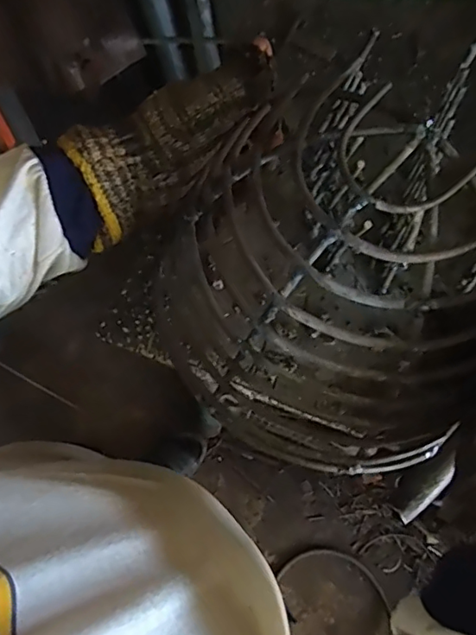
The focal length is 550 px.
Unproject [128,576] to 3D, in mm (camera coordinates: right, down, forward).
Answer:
(-48, 115, 242)

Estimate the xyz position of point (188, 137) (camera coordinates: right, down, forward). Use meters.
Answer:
(-0.029, -0.107, 0.328)

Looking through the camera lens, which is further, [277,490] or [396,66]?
[277,490]

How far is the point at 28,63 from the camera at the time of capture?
3.440ft

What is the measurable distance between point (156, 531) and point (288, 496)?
1.012 meters

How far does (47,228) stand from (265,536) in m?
1.058

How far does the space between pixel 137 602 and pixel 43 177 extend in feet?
0.767

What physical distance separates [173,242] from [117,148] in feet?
0.225

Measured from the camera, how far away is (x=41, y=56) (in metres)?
1.047

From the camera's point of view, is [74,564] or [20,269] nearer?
[74,564]

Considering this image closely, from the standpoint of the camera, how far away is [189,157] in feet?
1.096

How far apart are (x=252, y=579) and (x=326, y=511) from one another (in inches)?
37.90

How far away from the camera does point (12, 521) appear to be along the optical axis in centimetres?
22.8

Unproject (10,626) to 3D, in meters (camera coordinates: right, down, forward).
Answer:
(-0.079, 0.107, 0.190)

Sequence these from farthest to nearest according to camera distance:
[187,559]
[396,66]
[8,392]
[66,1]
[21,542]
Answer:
[8,392] → [66,1] → [396,66] → [187,559] → [21,542]

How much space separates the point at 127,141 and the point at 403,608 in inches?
11.81

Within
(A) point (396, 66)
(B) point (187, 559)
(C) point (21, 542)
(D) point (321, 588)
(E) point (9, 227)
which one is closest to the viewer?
(C) point (21, 542)

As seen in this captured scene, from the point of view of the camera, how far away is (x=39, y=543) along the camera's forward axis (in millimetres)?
224

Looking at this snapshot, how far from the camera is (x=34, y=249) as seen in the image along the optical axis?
13.12 inches

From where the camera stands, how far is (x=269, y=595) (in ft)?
1.082

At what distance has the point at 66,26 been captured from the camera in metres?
1.015

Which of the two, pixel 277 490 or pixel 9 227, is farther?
pixel 277 490

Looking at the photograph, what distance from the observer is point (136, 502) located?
293 mm
